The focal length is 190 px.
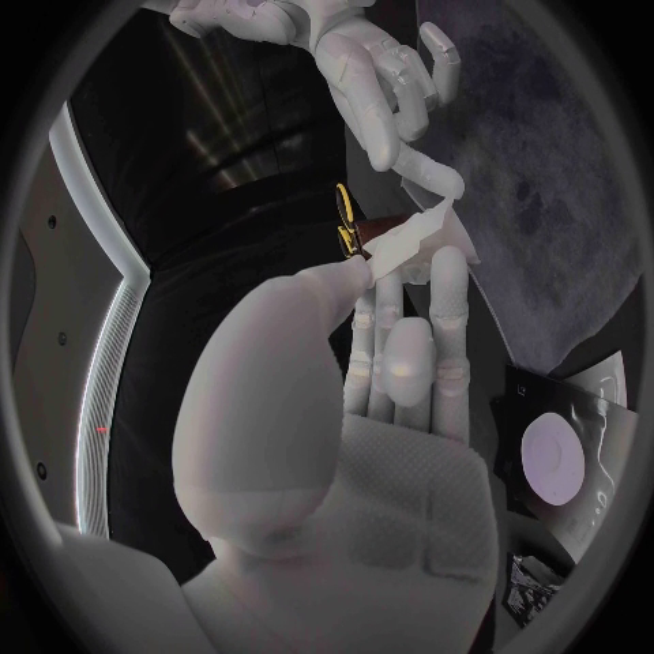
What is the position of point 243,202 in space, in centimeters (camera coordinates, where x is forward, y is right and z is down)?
(98.3, -54.0, -63.2)

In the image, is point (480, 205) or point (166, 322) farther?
point (166, 322)

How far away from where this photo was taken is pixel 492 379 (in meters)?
0.177

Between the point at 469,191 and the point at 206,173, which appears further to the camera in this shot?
the point at 206,173

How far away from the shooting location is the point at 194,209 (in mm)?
885

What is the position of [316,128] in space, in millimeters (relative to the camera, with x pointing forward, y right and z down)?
(756, -67, -841)

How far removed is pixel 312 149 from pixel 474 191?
994 millimetres

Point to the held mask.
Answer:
(409, 244)

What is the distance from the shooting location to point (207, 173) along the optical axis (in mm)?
779

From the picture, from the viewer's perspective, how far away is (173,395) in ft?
2.149

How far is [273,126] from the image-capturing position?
0.711 m

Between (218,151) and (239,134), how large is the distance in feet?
0.456

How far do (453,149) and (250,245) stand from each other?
1013 millimetres

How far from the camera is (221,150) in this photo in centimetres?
72.3

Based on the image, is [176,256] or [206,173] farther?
[176,256]

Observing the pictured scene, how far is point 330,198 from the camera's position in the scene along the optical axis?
40.14 inches

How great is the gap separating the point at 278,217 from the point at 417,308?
97.1 centimetres

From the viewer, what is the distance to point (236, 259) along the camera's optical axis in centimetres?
91.9
